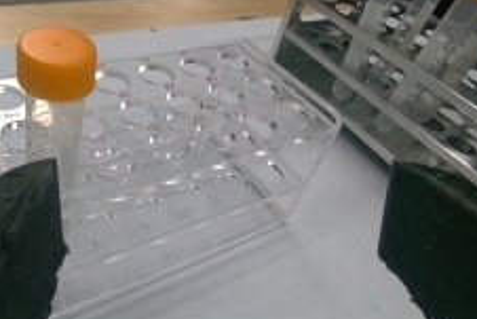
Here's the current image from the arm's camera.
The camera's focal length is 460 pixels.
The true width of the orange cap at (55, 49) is 2.0 centimetres.
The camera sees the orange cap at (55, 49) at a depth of 11.7 centimetres.
